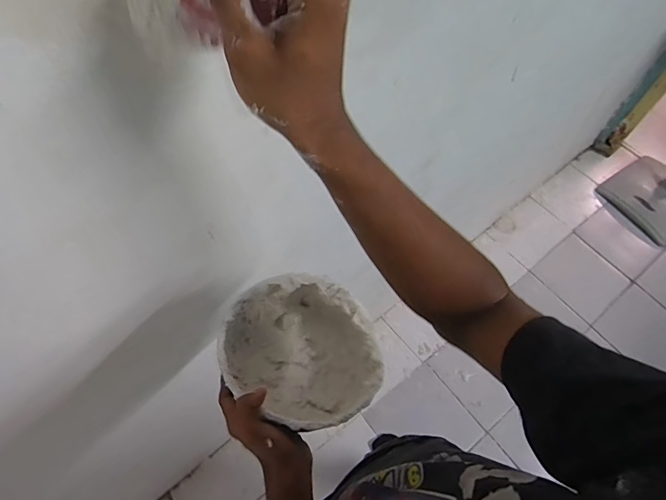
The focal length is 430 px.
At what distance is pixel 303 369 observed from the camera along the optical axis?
21.41 inches

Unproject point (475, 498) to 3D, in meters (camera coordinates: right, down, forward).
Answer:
(0.100, 0.174, 0.298)

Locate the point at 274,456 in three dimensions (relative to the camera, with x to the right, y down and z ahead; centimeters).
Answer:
(-5.9, 20.9, 43.0)

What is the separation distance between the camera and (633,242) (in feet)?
5.480

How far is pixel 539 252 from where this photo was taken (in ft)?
5.379

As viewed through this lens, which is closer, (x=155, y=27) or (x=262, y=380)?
(x=155, y=27)

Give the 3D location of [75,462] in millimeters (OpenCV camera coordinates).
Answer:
(-590, 485, 973)

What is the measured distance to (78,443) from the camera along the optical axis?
0.981 meters

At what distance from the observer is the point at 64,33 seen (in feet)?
0.901

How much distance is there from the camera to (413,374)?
52.28 inches

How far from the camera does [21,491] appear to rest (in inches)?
34.61

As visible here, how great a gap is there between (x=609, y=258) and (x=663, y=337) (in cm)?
33.6

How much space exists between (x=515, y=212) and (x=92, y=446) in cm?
157.5

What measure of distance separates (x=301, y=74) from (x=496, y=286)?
0.813ft

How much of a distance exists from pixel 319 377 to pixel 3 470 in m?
0.775

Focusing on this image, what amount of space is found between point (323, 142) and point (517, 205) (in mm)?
1601

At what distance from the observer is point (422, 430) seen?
131.0 cm

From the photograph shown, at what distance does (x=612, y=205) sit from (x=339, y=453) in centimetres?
140.9

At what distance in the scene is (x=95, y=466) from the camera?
39.76 inches

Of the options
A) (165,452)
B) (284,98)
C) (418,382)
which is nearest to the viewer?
(284,98)

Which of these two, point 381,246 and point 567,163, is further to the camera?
point 567,163

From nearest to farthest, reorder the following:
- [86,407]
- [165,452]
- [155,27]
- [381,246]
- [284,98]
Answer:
[284,98]
[155,27]
[381,246]
[86,407]
[165,452]
